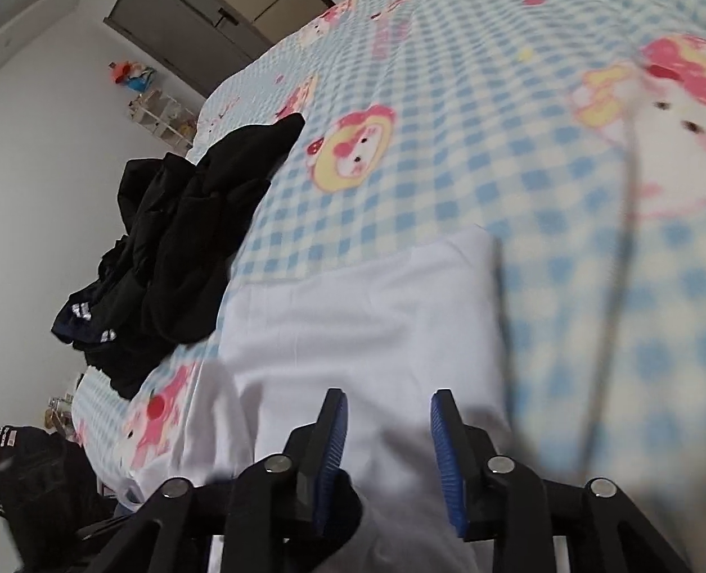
What depth does the camera see the point at (527, 189) at? Roughly is fine. Write numbers in words. Seventeen centimetres
what depth is the point at (671, 292) at
Roughly is fine. Write numbers in words. Ten centimetres
i need the depth for the point at (470, 378)
Roughly is fine. Write numbers in words. Fourteen centimetres
